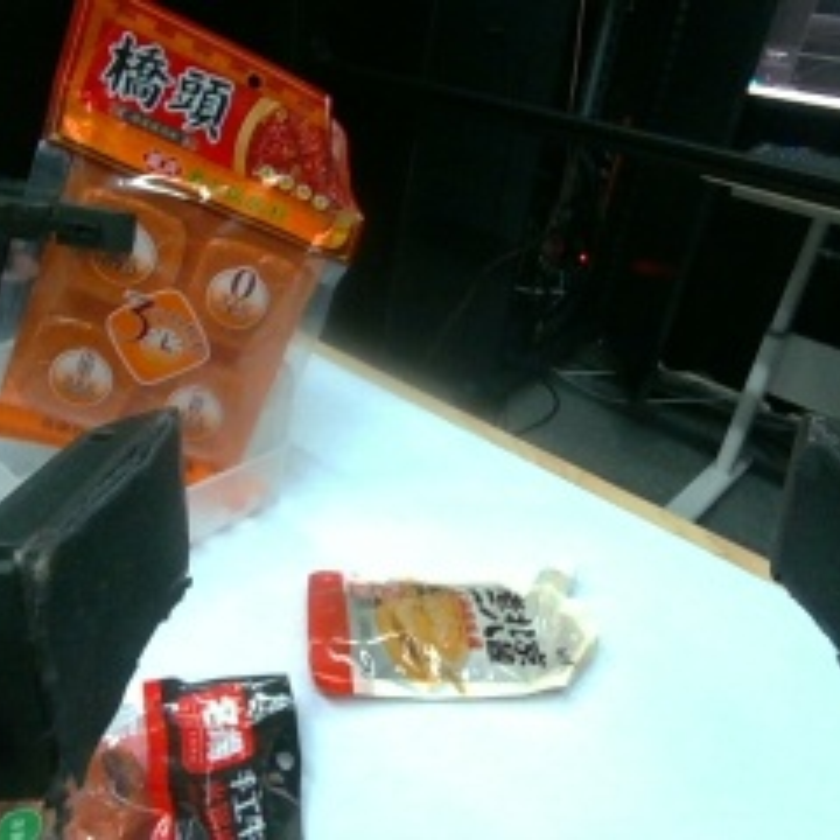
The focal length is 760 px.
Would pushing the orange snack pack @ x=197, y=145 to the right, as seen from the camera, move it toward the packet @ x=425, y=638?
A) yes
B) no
A
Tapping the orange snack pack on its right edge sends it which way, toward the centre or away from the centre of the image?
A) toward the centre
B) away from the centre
B
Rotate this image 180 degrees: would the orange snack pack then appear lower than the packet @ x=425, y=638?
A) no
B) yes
B
